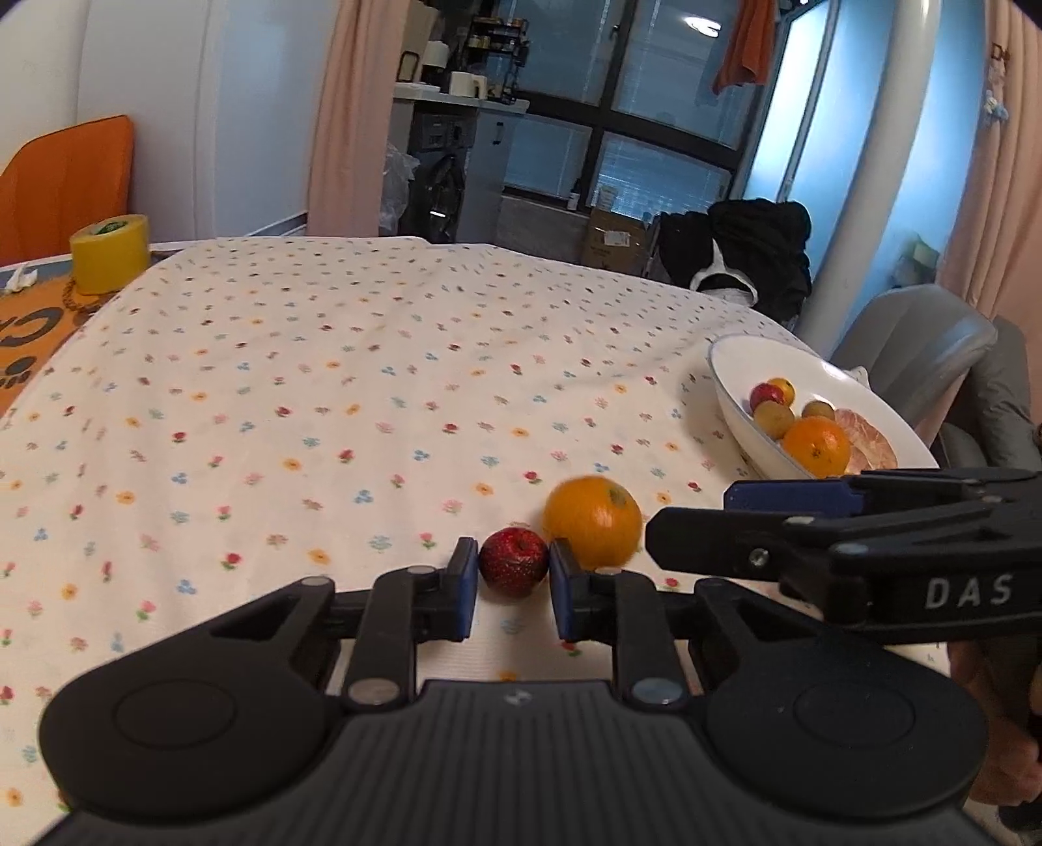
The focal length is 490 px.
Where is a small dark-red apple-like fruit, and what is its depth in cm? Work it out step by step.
Pixel: (513, 563)
Opposite edges: (489, 589), (536, 533)
Size in pixels = sqrt((536 - 489)^2 + (589 - 533)^2) = 73 px
Physical size: about 2.4 cm
Distance from the camera = focal length * physical size / size in pixels = 490 * 2.4 / 73 = 16.1 cm
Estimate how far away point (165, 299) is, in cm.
26.6
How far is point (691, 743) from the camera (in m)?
0.05
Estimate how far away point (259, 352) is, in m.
0.25
